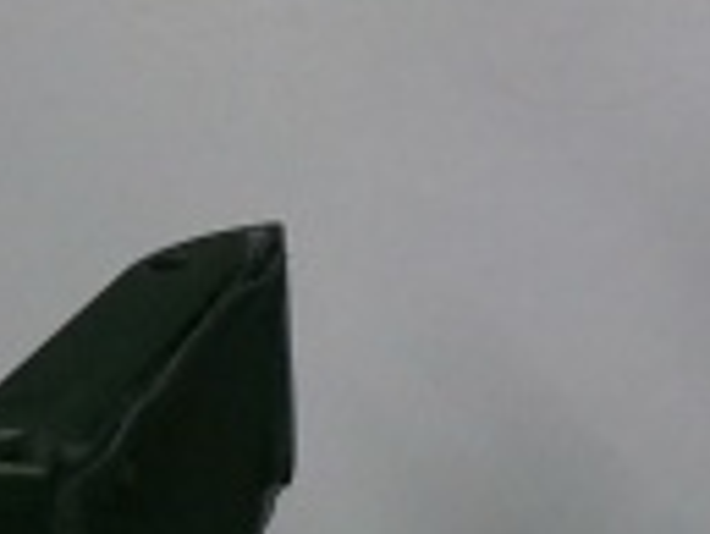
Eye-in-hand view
<question>Along the viewing direction, how far away is the spot at (564, 173)? Use a full sentence.</question>
<answer>The distance between the lens and the spot at (564, 173) is 17.0cm.</answer>
<question>Along the viewing direction, how far away is the spot at (410, 443)? Use a full sentence.</question>
<answer>The distance between the lens and the spot at (410, 443) is 15.1cm.</answer>
<question>Along the viewing direction, how far away is the spot at (652, 498)? Use a full sentence.</question>
<answer>The distance between the lens and the spot at (652, 498) is 13.6cm.</answer>
